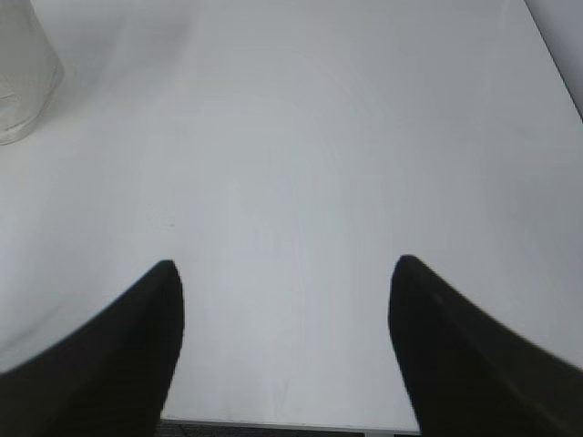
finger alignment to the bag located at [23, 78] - left: 0.234 metres, up: 0.006 metres
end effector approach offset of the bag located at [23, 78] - 0.323 metres
